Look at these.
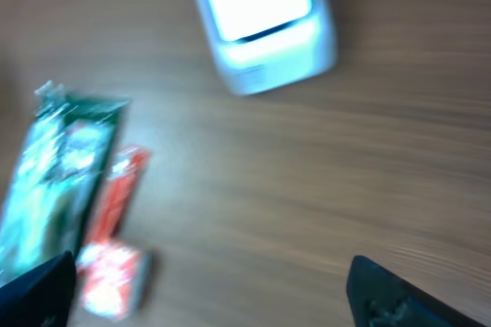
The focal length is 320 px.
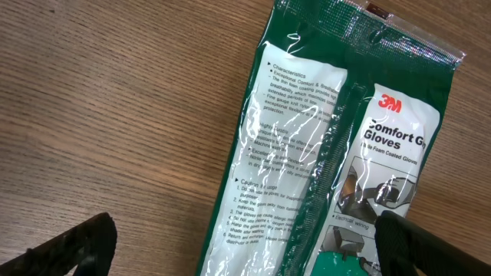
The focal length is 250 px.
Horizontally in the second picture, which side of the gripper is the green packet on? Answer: Right
